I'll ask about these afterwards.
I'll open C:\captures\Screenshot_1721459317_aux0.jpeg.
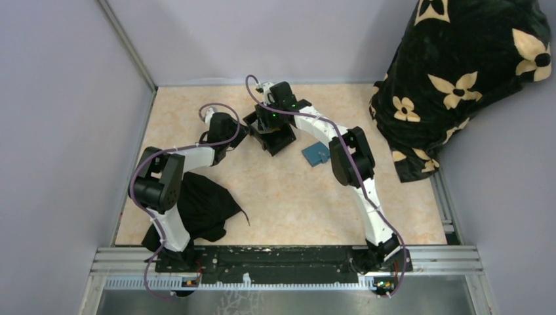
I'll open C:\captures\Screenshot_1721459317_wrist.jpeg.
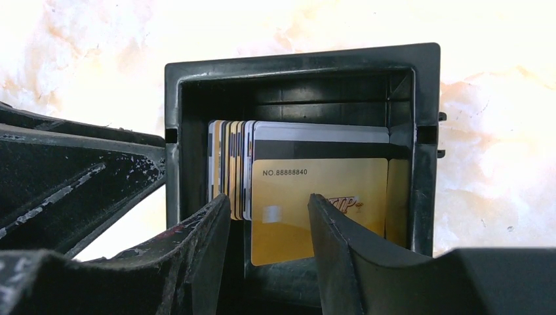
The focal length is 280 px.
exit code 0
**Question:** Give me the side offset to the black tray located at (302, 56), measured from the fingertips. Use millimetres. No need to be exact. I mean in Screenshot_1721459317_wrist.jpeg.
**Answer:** right by 14 mm

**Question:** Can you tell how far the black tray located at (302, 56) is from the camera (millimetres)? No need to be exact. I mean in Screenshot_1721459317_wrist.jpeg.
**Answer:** 120 mm

